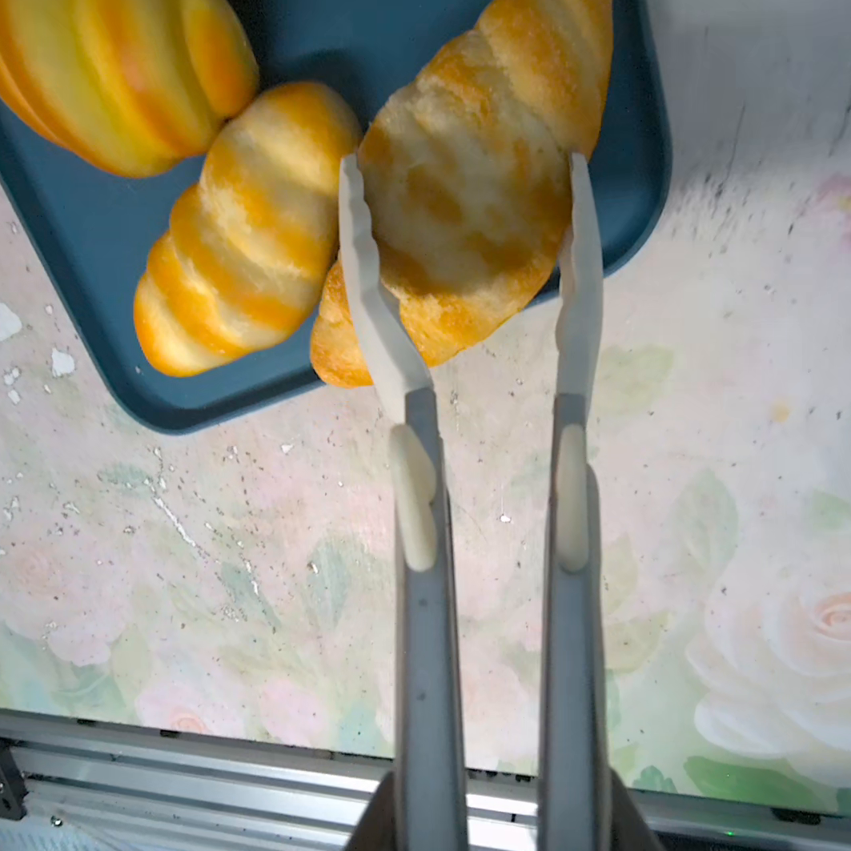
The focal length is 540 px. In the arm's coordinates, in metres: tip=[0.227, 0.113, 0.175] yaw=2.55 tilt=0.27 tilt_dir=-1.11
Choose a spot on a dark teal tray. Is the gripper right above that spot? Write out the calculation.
Dark teal tray: pixel (354, 39)
Going straight down, the gripper lands at: (571, 482)
Error right in the picture ≈ -0.088 m
Error up in the picture ≈ 0.160 m
Picture right, in the arm's axes = (cos(yaw), sin(yaw)) = (cos(2.55), sin(2.55)) = (-0.830, 0.558)
Picture up, in the arm's axes = (-sin(yaw), cos(yaw)) = (-0.558, -0.830)
Move = error right * picture right + error up * picture up = -0.088 * (-0.830, 0.558) + 0.160 * (-0.558, -0.830) = (-0.016, -0.182) m
New position = tip + move = (0.227, 0.113) + (-0.016, -0.182) = (0.211, -0.069) m
Length of the move = sqrt((-0.016)^2 + (-0.182)^2) = 0.183 m
Lined up (within 0.02 m)? 0.183 >= 0.02, so no
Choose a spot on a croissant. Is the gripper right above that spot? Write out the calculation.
Croissant: pixel (242, 256)
Going straight down, the gripper lands at: (571, 482)
Error right in the picture ≈ -0.121 m
Error up in the picture ≈ 0.089 m
Picture right, in the arm's axes = (cos(yaw), sin(yaw)) = (cos(2.55), sin(2.55)) = (-0.830, 0.558)
Picture up, in the arm's axes = (-sin(yaw), cos(yaw)) = (-0.558, -0.830)
Move = error right * picture right + error up * picture up = -0.121 * (-0.830, 0.558) + 0.089 * (-0.558, -0.830) = (0.051, -0.141) m
New position = tip + move = (0.227, 0.113) + (0.051, -0.141) = (0.278, -0.028) m
Length of the move = sqrt(0.051^2 + (-0.141)^2) = 0.150 m
Lined up (within 0.02 m)? 0.150 >= 0.02, so no
